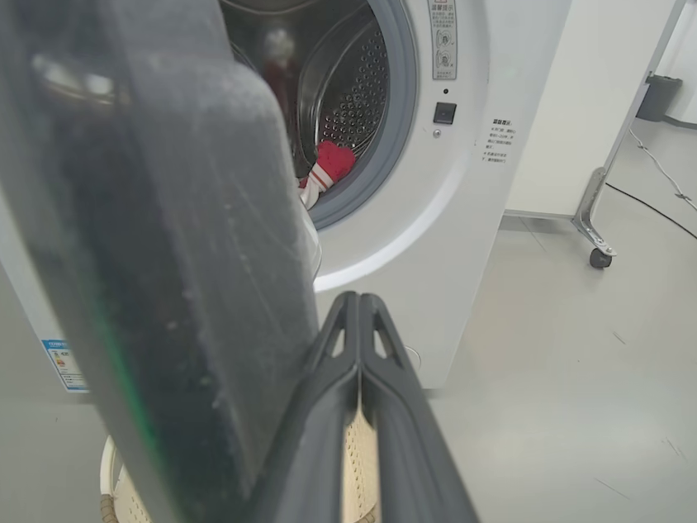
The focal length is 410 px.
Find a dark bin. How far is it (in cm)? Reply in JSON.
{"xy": [665, 85], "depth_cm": 271.2}
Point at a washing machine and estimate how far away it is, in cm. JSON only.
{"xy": [393, 37], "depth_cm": 36.8}
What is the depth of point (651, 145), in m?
2.357
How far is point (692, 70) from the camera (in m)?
2.655
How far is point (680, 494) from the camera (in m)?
0.596
